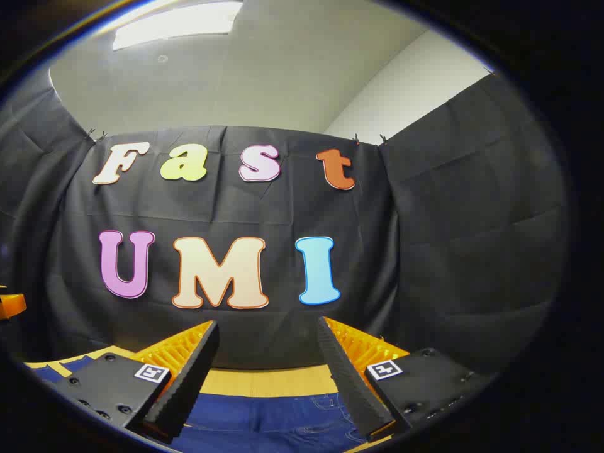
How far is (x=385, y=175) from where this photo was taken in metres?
1.106

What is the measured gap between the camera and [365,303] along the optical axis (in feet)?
2.670

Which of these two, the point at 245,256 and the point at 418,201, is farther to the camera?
the point at 418,201

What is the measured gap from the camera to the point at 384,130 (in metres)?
1.321

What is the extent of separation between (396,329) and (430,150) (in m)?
1.053

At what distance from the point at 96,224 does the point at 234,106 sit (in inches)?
74.78

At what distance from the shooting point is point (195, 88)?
131.1 centimetres

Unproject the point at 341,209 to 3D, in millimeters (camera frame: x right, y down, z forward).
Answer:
(183, -90, 917)

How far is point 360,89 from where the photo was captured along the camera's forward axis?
1609mm

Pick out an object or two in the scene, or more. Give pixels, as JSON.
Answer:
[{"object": "jeans", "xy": [268, 416]}]

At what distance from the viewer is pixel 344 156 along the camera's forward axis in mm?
1066

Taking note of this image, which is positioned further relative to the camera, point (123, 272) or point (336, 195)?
point (336, 195)

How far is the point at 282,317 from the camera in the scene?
0.681 meters

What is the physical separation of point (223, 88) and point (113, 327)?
226.1cm

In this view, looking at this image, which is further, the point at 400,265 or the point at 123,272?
the point at 400,265

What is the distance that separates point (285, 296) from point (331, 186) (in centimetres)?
60.0

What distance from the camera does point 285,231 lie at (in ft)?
2.625

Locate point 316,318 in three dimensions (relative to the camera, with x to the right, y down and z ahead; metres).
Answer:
(0.070, 0.405, 0.711)
